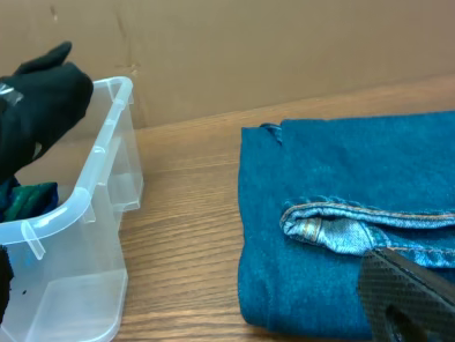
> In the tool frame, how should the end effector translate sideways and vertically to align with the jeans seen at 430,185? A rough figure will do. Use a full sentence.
It's 20 cm to the right and 10 cm down in the gripper's frame.
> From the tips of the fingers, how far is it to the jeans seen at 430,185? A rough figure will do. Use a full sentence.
From the end effector fingertips to the jeans seen at 430,185 it is 29 cm.
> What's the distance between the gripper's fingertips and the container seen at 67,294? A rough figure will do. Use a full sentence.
From the end effector fingertips to the container seen at 67,294 it is 22 cm.
